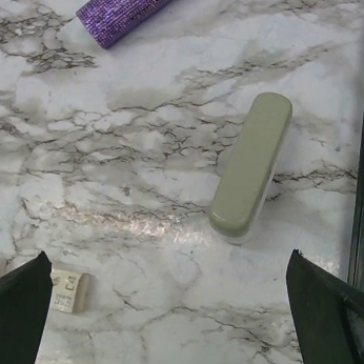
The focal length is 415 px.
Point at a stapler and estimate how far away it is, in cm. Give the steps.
Pixel: (250, 167)
Endpoints: (225, 235), (276, 93)
Size in the image = √((276 - 225)² + (235 - 93)²) = 151 px
Actual size ≈ 10.5 cm
Distance from the camera = focal length · actual size / size in the image = 415 · 10.5 / 151 = 28.9 cm
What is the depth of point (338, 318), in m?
0.10
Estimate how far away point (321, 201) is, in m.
0.30
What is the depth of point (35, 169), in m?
0.35
